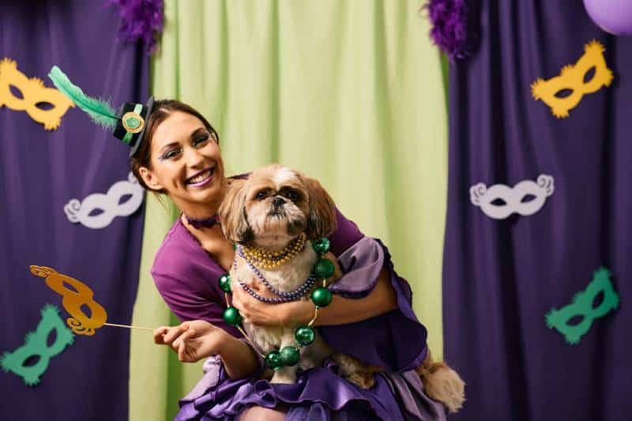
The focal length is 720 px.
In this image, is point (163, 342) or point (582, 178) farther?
point (582, 178)

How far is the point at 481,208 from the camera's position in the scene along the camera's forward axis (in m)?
2.87

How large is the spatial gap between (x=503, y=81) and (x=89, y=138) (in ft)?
5.59

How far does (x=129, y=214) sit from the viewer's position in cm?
294

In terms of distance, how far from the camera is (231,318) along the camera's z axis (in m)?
1.61

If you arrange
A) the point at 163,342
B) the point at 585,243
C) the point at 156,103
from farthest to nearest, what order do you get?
the point at 585,243, the point at 156,103, the point at 163,342

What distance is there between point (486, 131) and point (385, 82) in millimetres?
442

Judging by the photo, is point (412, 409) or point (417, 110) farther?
point (417, 110)

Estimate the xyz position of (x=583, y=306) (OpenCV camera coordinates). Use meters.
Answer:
(1.05, 0.38, 2.84)

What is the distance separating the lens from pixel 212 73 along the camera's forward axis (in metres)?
2.93

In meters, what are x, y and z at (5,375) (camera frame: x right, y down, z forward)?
(-1.29, 0.68, 2.99)

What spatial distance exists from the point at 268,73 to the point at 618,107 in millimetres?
1390

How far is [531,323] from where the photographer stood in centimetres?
285

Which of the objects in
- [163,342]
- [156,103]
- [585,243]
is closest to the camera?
[163,342]

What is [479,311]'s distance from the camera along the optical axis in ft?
9.41

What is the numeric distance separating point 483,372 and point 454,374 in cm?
111

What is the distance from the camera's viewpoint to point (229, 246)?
185 centimetres

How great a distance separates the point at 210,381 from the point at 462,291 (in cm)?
138

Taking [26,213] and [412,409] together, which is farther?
[26,213]

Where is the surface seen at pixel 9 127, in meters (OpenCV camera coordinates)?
(-1.27, -0.34, 2.99)

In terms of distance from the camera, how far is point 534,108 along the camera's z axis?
9.34 ft

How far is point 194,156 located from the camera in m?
1.75

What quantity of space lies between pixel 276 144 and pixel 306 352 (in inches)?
57.3
